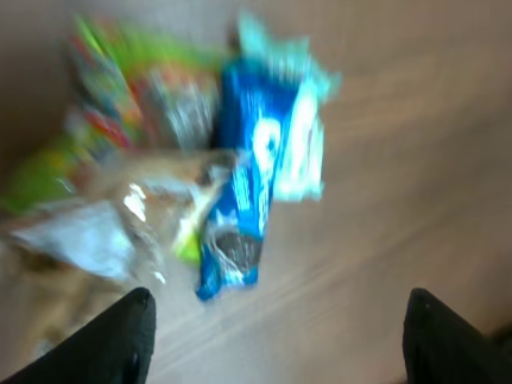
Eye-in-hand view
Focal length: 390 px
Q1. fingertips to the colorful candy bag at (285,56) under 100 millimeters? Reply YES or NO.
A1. NO

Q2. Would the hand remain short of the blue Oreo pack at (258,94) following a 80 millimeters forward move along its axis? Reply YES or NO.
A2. YES

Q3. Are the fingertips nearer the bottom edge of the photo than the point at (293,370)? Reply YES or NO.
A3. NO

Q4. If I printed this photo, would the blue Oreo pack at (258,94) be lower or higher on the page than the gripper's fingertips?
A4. higher

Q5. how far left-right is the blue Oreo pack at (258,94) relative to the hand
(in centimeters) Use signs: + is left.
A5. +1.0

